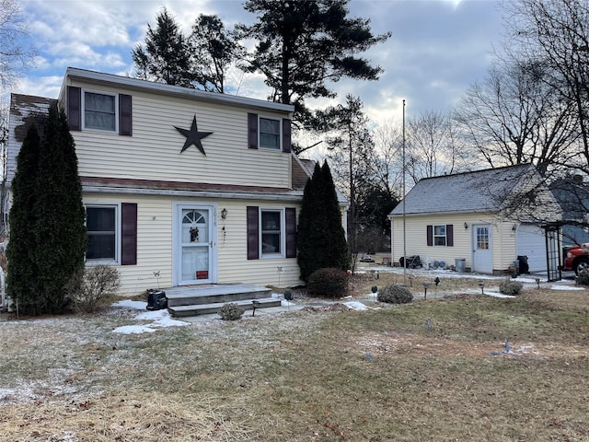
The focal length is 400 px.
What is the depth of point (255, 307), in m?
8.42
